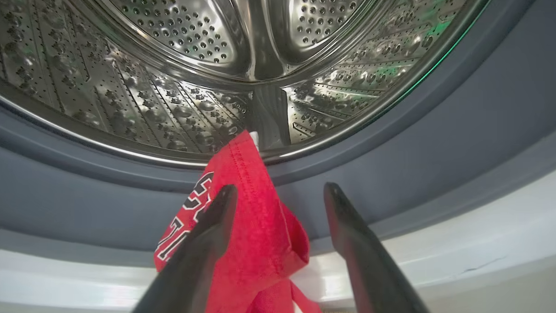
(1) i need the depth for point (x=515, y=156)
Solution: Approximately 87 millimeters
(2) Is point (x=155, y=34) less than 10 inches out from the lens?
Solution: No
